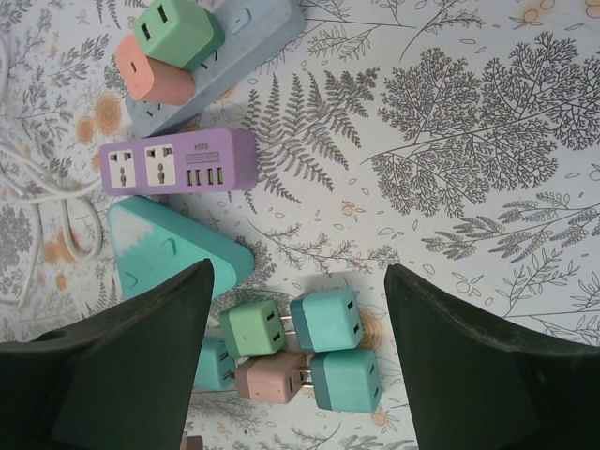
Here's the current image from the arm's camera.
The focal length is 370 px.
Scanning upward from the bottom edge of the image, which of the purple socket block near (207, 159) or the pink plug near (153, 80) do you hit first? The purple socket block.
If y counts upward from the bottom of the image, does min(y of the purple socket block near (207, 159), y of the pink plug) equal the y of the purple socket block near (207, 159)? Yes.
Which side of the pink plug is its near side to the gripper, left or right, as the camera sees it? Right.
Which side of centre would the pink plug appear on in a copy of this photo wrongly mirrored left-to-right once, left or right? Right.
